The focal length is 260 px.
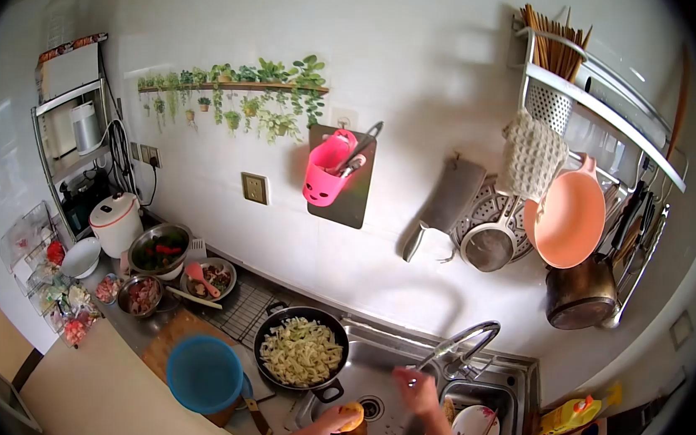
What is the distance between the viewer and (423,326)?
29.42 inches

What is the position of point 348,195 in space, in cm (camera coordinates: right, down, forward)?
(0.1, -5.0, 58.2)

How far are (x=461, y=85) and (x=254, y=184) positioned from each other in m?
0.555

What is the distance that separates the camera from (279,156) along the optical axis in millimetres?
601

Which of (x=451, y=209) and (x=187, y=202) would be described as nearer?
(x=451, y=209)

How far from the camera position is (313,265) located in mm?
760

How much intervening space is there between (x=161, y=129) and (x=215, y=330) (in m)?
0.715

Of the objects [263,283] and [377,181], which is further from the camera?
[263,283]

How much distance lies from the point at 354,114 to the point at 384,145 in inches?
3.44

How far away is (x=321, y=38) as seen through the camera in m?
0.429

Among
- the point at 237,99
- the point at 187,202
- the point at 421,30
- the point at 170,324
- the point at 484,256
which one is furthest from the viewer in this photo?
the point at 187,202

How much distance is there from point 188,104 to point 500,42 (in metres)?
0.806

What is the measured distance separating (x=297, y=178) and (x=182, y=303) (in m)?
0.621

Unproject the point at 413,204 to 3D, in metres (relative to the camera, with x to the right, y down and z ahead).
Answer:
(0.146, -0.028, 0.562)

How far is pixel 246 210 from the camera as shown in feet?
2.409

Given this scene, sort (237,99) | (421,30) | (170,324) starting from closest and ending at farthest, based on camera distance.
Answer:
(421,30) < (237,99) < (170,324)

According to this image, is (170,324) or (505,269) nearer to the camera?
(505,269)

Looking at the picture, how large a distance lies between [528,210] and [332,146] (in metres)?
0.377

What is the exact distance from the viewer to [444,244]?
1.886 feet

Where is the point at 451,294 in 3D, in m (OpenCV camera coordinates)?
(0.287, 0.211, 0.646)

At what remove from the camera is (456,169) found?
464mm

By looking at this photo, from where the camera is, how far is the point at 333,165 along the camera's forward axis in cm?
51.0

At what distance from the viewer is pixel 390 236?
62.2cm
